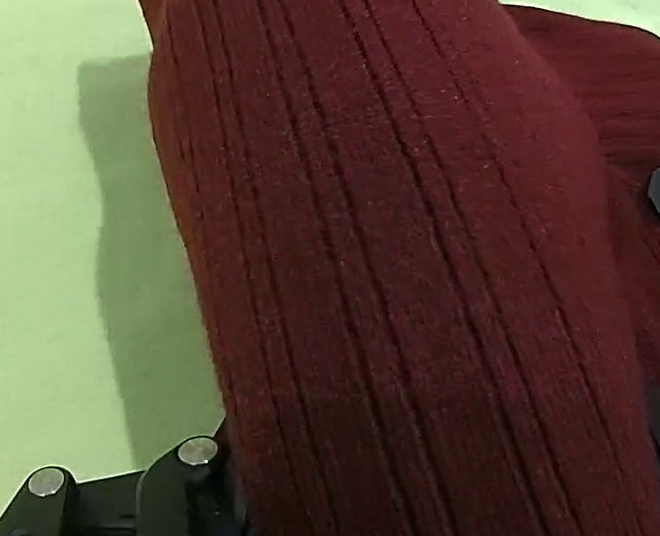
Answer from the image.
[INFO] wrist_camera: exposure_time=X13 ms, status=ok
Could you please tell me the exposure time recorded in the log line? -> X13 ms
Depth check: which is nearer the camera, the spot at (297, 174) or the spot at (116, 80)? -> spot at (297, 174)
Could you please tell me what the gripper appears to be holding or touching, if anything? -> Dark red ribbed fabric
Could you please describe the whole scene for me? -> A large piece of dark red, ribbed fabric fills most of the view, with more similar fabric at the right edge. It is seen against a plain pale green surface, with a shadow to its left. Black gripper parts with round silver pins are visible at the bottom left.
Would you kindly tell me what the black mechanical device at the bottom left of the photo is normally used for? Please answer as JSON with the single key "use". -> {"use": "grasping and moving objects"}
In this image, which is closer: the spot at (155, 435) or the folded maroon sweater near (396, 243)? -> folded maroon sweater near (396, 243)
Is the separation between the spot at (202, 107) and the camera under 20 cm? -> yes
